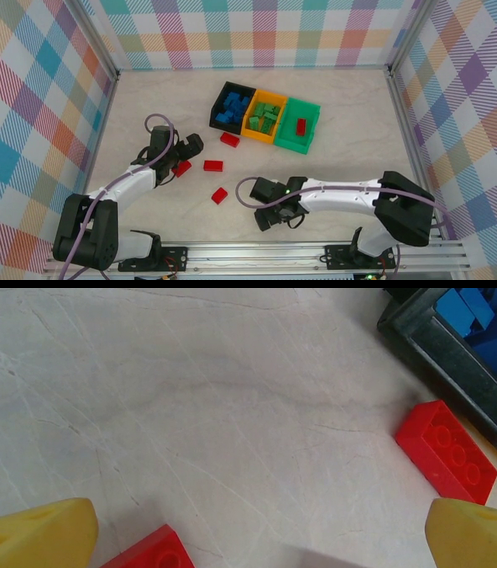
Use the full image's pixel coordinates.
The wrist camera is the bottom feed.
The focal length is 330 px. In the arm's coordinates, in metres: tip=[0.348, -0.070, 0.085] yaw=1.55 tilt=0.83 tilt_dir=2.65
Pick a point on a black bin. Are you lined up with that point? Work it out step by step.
Black bin: at (448, 358)
Spot straight below the gripper: (196, 504)
Error right in the picture ≈ 0.129 m
Error up in the picture ≈ 0.077 m
Picture right, in the arm's axes = (cos(yaw), sin(yaw)) = (cos(1.55), sin(1.55)) = (0.021, 1.000)
Picture up, in the arm's axes = (-sin(yaw), cos(yaw)) = (-1.000, 0.021)
Move = error right * picture right + error up * picture up = 0.129 * (0.021, 1.000) + 0.077 * (-1.000, 0.021) = (-0.074, 0.131) m
New position = tip + move = (0.348, -0.070) + (-0.074, 0.131) = (0.274, 0.061) m
Length of the move = sqrt((-0.074)^2 + 0.131^2) = 0.150 m
Lined up (within 0.02 m)? 0.150 >= 0.02, so no
